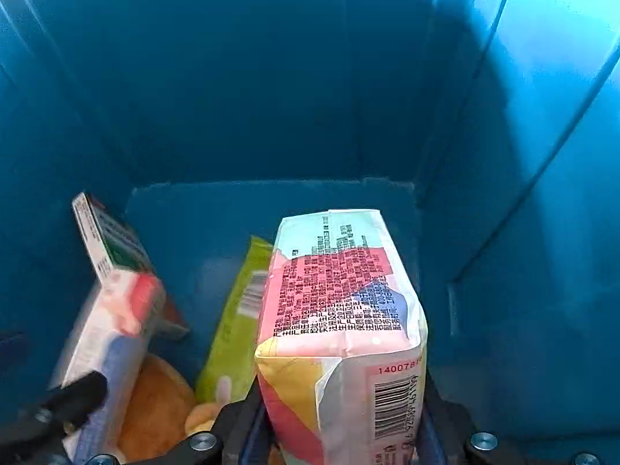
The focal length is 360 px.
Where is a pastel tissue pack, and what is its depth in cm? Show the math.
Pixel: (346, 348)
Edges: (255, 355), (425, 360)
Apparent size = sqrt((425 - 255)**2 + (360 - 355)**2) = 170 px
Physical size ~ 4.1 cm
Distance = focal length * physical size / apparent size = 360 * 4.1 / 170 = 8.7 cm
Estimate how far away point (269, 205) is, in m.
0.324
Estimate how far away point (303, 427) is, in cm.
9.0
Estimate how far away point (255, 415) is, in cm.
8.9
